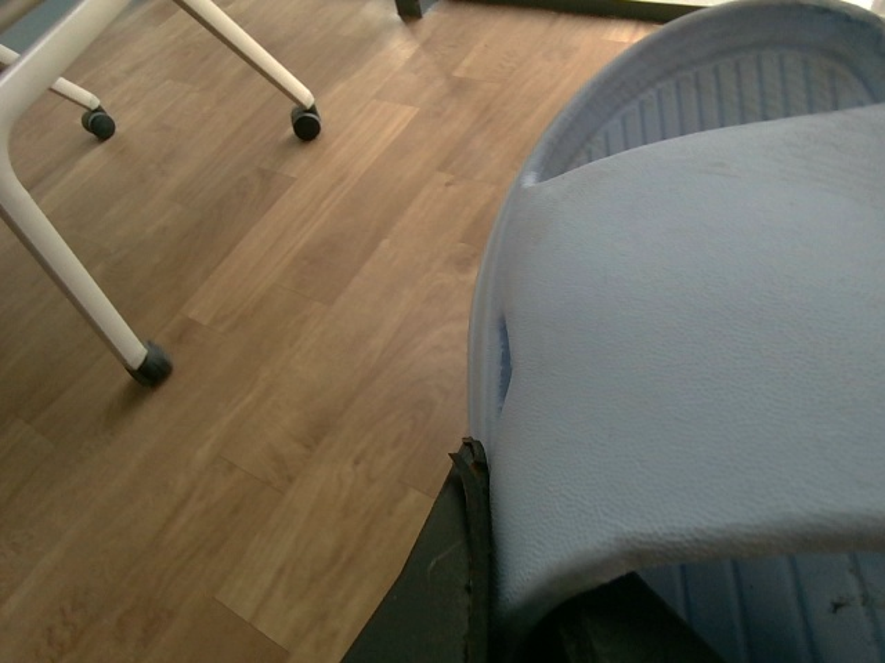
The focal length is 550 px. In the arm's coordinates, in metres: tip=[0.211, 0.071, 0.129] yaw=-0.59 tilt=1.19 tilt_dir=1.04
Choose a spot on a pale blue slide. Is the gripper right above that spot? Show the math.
Pale blue slide: pixel (692, 344)
Spot straight below the gripper: (489, 454)
Offset right in the picture ≈ 0.026 m
Offset up in the picture ≈ -0.005 m (measured parallel to the ground, though from here the point appears above the landing spot)
Picture right, in the arm's axes = (cos(yaw), sin(yaw)) = (cos(-0.59), sin(-0.59)) = (0.831, -0.556)
Picture up, in the arm's axes = (-sin(yaw), cos(yaw)) = (0.556, 0.831)
Move = offset right · picture right + offset up · picture up = 0.026 · (0.831, -0.556) + (-0.005) · (0.556, 0.831) = (0.019, -0.019) m
Goal = tip + move = (0.211, 0.071) + (0.019, -0.019) = (0.230, 0.052) m
Distance to move = √(0.019² + (-0.019)²) = 0.027 m
Lined up (within 0.02 m)? 0.027 ≥ 0.02, so no
